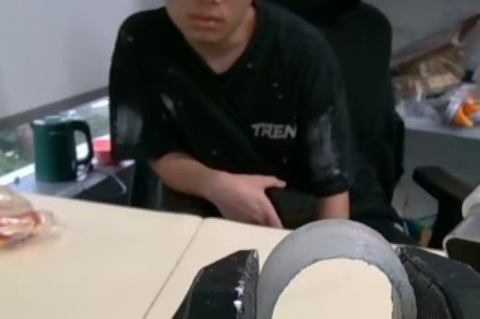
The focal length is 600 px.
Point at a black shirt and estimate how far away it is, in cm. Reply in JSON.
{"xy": [239, 113], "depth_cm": 102.9}
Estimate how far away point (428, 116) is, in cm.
149.9
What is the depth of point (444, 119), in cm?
147.6
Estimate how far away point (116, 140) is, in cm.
108.9
